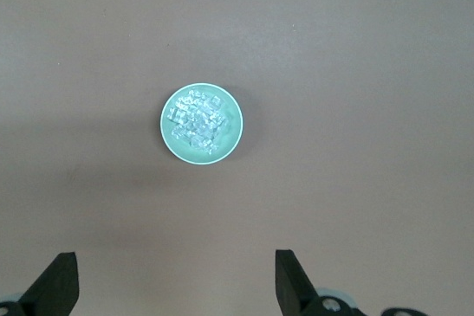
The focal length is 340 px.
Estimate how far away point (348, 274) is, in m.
0.647
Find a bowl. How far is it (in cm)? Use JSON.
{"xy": [201, 125], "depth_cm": 57.4}
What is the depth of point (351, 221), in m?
0.628
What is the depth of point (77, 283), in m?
0.152
